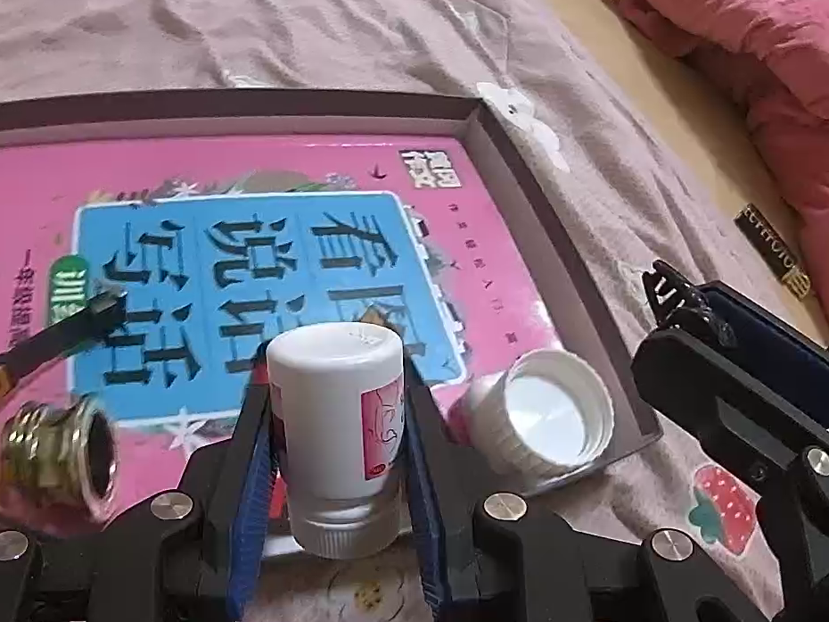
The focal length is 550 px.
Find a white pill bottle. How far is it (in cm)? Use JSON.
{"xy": [336, 377], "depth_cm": 9.6}
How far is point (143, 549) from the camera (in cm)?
6.7
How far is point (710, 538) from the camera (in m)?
0.21
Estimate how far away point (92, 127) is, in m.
0.27
